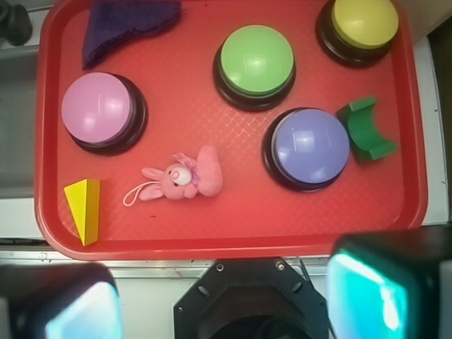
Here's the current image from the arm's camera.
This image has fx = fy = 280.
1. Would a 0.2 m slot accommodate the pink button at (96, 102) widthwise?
yes
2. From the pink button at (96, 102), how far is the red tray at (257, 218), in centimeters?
19.9 cm or so.
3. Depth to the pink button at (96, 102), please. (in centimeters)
Around 25.9 cm.
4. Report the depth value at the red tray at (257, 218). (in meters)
I'd say 0.293 m.
